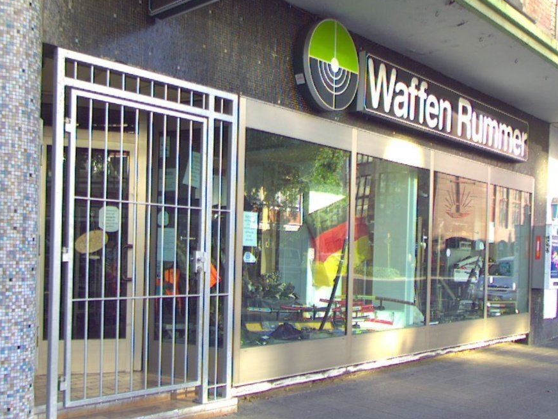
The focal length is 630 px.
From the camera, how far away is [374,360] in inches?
287

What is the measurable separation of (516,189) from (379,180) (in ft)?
12.1

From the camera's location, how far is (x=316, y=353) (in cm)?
639

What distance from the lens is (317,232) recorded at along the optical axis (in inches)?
314

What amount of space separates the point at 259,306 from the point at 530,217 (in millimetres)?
6093

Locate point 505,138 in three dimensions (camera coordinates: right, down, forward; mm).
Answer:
(3219, -955, 9685)

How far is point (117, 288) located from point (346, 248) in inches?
118

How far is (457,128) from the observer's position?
8.49 metres

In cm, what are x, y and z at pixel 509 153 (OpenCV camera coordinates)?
(339, -78, 1004)

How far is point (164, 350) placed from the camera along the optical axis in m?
5.72

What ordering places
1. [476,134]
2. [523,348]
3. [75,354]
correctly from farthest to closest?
1. [523,348]
2. [476,134]
3. [75,354]

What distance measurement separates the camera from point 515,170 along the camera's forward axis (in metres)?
10.3

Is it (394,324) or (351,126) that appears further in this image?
(394,324)

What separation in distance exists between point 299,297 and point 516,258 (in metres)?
5.01

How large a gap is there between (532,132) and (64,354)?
847cm

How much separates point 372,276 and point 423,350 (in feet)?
4.02

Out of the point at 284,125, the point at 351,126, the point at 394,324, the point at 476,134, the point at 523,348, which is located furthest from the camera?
the point at 523,348

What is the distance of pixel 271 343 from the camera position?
584 cm

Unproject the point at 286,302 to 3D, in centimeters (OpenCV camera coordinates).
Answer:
(7, 102, 721)

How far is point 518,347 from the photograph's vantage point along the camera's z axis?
33.3 feet

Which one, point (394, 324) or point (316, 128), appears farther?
point (394, 324)

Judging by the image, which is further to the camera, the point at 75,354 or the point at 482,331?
the point at 482,331

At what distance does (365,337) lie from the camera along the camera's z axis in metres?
7.06
